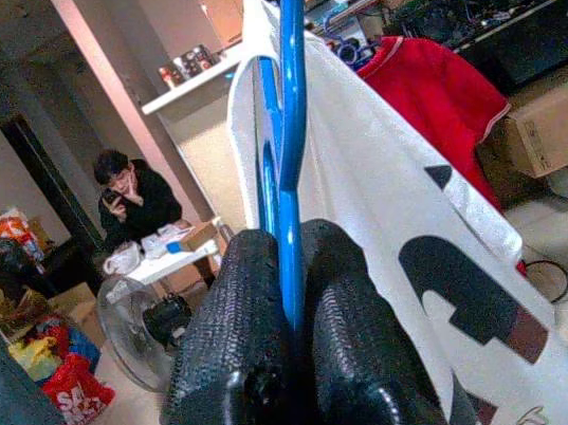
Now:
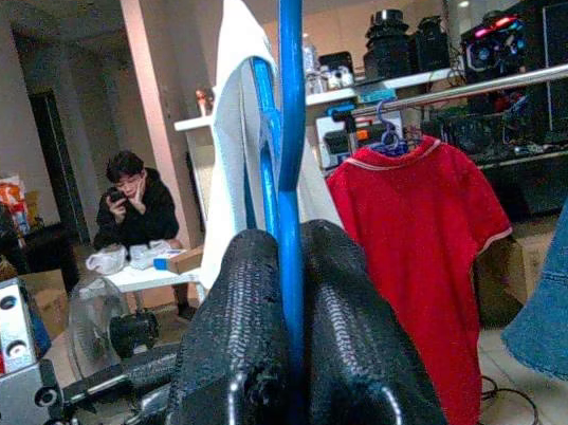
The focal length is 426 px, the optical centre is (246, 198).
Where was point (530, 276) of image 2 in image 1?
[531, 147]
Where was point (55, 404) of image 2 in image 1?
moved
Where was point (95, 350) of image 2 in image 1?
[137, 345]
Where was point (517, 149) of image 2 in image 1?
[484, 23]
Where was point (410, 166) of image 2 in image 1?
[378, 74]
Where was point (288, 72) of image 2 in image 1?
moved
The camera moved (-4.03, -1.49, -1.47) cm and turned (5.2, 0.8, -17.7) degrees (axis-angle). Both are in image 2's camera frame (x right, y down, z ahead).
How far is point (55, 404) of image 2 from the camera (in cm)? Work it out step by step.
Match in image 1: it moved, so can't triangulate
Depth by eye ~ 13.8 cm
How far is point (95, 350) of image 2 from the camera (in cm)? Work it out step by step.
Match in image 1: (137, 345)
Lens distortion: small
Corrected for the turn = (137, 345) rotated by (-5.2, -0.8, 17.7) degrees = (80, 347)
Disparity in x = 80 - 95 = -15 px
Pixels from centre = 80 - 246 = -166 px
Depth = (focal length * move right - pixels from centre * move ahead) / disparity = (426 * (-4.03) - (-166) * (-1.47)) / (-15) = (-1716.78 - 244.02) / (-15) = -1960.8 / (-15) = 130.7 cm
